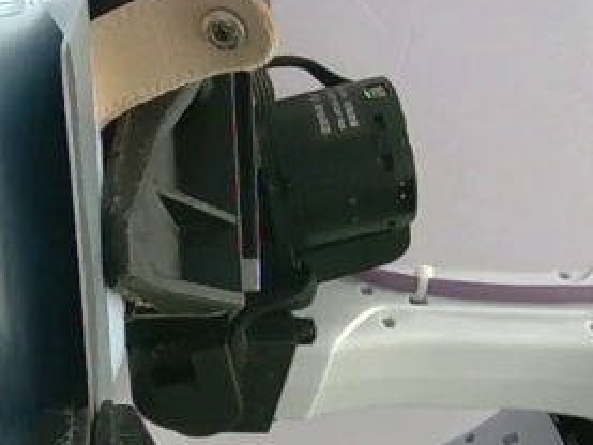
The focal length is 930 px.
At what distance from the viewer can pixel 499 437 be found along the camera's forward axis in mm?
513

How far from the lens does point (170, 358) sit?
0.351 meters

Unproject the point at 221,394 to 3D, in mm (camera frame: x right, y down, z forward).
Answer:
(-30, 68, 363)

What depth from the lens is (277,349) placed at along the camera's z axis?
1.228ft

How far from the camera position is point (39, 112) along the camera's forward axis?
5.12 inches

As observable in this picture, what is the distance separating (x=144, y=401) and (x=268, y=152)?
0.110 meters

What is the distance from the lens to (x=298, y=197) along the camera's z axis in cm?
33.5

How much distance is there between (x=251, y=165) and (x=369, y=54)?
53.1 centimetres

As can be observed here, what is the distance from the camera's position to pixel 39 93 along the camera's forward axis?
130 mm

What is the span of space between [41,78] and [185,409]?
25.3 cm

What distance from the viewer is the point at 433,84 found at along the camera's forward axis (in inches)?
31.09

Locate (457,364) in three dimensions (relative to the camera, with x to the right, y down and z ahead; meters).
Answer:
(0.066, 0.062, 0.415)

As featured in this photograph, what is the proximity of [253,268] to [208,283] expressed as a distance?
0.021 meters

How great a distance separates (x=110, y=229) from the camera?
0.568 ft

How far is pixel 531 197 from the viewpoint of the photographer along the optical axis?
0.815 meters

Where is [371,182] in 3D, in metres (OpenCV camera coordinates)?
(0.024, -0.013, 0.337)

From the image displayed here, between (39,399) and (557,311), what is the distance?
1.089 feet
